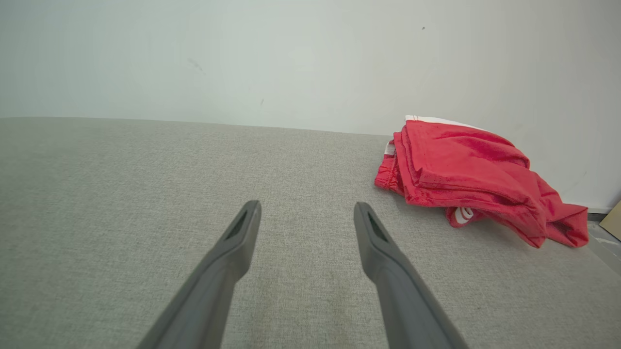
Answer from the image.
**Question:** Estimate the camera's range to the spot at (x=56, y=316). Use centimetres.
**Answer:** 14.9

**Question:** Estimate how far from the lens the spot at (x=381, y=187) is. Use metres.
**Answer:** 0.288

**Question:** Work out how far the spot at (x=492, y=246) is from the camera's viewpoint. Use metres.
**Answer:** 0.231

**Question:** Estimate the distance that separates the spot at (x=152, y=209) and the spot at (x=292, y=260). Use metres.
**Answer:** 0.143

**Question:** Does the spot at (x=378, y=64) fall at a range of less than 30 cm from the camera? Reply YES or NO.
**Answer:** NO

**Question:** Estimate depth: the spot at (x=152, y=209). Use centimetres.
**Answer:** 22.5

